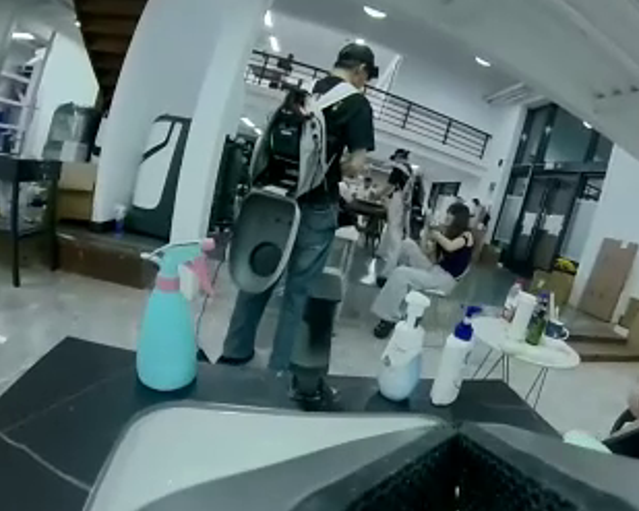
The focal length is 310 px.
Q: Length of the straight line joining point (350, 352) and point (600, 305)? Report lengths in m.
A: roughly 3.86 m
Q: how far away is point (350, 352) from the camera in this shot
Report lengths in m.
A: roughly 2.16 m
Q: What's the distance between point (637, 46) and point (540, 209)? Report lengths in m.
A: roughly 3.56 m
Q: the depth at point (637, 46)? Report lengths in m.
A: roughly 1.29 m
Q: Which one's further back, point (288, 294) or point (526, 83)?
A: point (526, 83)
